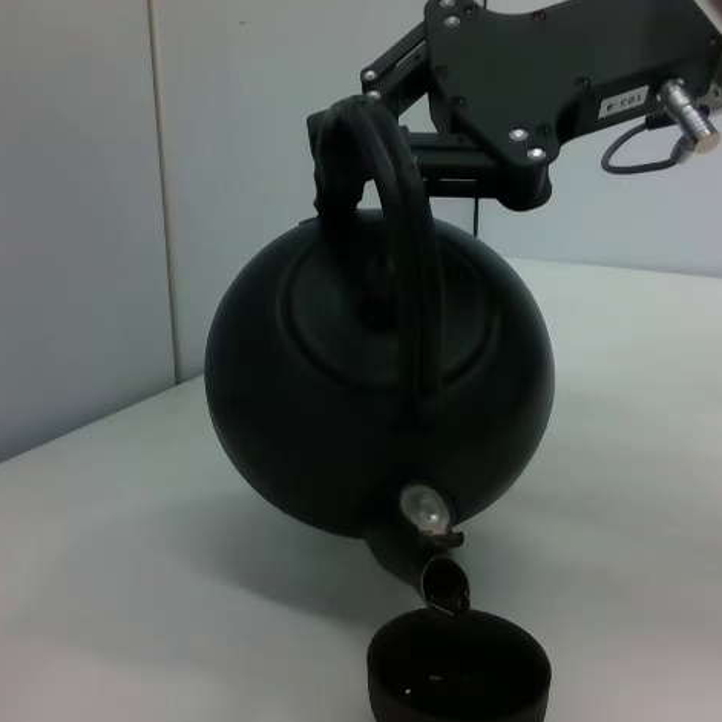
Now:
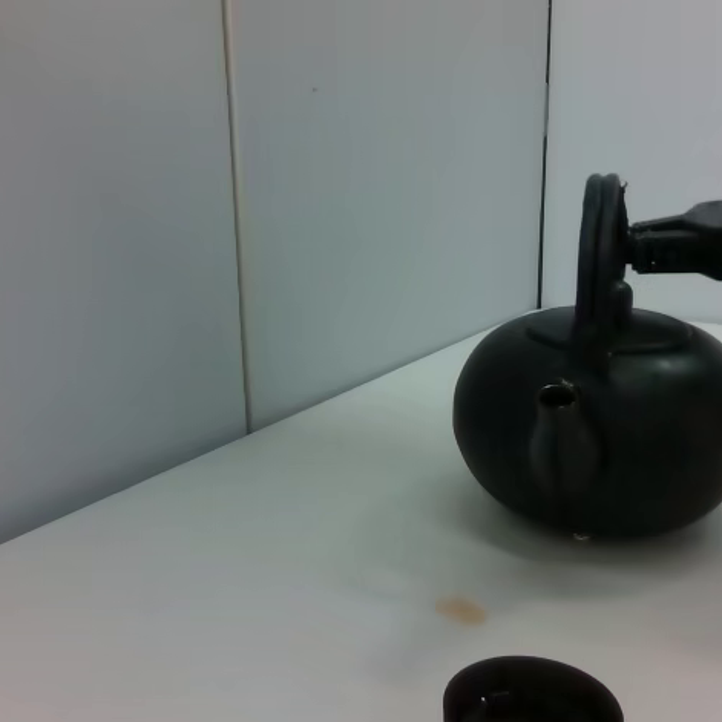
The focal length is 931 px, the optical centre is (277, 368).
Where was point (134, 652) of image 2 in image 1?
[51, 613]
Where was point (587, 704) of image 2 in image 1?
[514, 657]
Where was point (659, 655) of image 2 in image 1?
[587, 603]
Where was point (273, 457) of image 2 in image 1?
[202, 408]
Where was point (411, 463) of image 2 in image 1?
hidden
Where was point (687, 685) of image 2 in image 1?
[614, 634]
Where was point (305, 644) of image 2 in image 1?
[231, 600]
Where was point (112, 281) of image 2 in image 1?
[27, 224]
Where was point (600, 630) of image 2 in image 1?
[528, 579]
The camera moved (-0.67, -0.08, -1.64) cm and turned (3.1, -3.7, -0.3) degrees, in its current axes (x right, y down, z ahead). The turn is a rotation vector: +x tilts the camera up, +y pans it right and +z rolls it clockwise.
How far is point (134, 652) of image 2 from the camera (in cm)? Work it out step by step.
In image 1: (51, 613)
Lens distortion: small
With the camera's turn undone = (51, 613) rotated by (-3.1, 3.7, 0.3) degrees = (109, 663)
Parallax in x = 109 - 134 = -25 px
Pixels from centre = 109 - 277 = -168 px
Depth = (focal length * move right - pixels from centre * move ahead) / parallax = (931 * (-0.67) - (-168) * (-1.64)) / (-25) = (-623.77 - 275.52) / (-25) = -899.29 / (-25) = 36.0 cm
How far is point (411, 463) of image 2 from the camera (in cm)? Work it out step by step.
In image 1: hidden, so can't triangulate
Estimated depth ~ 53.6 cm
